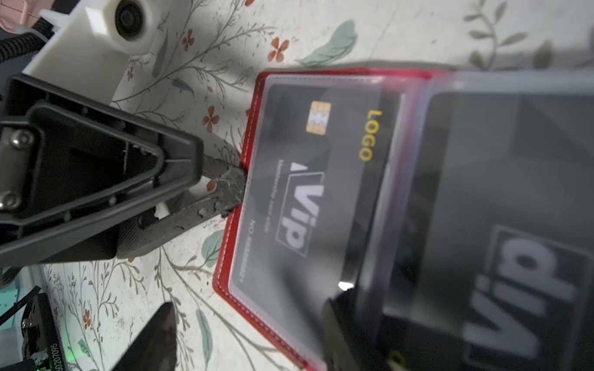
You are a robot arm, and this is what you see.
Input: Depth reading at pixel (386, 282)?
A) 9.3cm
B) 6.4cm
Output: A) 9.3cm
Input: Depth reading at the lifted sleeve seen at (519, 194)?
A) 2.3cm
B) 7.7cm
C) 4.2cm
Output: B) 7.7cm
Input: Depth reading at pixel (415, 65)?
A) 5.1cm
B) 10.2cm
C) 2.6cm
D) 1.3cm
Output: B) 10.2cm
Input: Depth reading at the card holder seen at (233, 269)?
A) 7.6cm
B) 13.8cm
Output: B) 13.8cm
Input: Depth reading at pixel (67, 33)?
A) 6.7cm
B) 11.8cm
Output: B) 11.8cm
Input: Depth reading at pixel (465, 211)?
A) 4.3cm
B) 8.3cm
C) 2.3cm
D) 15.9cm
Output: B) 8.3cm
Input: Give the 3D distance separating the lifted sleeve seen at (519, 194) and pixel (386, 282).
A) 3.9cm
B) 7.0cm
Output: A) 3.9cm
